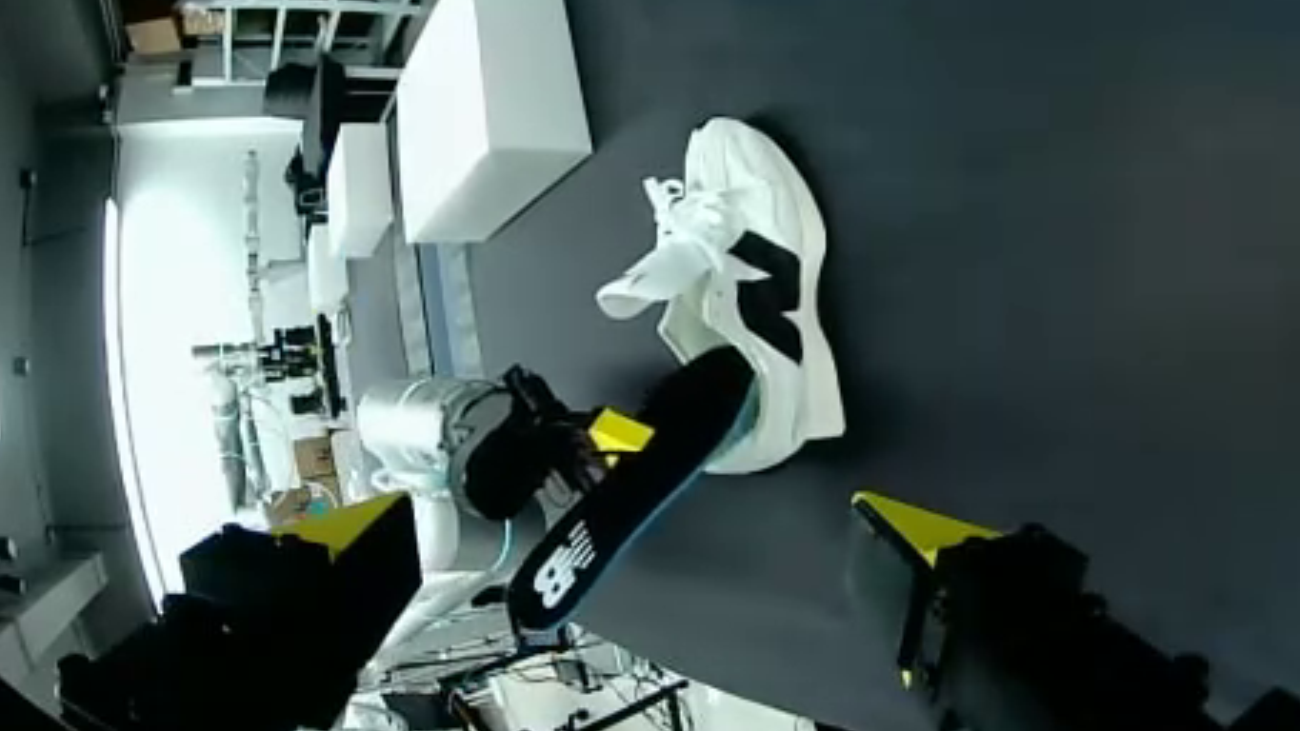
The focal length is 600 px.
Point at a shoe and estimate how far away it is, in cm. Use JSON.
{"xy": [735, 261], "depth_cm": 44.3}
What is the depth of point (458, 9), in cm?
70.4
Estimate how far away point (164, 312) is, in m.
3.62
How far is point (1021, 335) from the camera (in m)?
0.34
